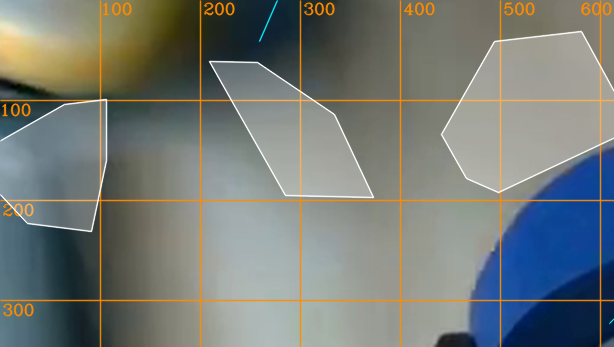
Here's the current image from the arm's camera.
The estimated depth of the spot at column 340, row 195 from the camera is 7.7 inches.
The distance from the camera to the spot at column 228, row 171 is 8.4 inches.
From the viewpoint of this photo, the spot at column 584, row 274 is 3.0 inches away.
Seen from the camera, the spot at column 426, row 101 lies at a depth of 7.1 inches.
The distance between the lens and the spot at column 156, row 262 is 9.0 inches.
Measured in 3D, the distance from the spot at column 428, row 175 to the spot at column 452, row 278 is 1.0 inches.
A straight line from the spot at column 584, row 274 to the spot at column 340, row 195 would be 4.7 inches long.
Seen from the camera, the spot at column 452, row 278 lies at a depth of 7.1 inches.
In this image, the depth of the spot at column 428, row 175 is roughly 7.2 inches.
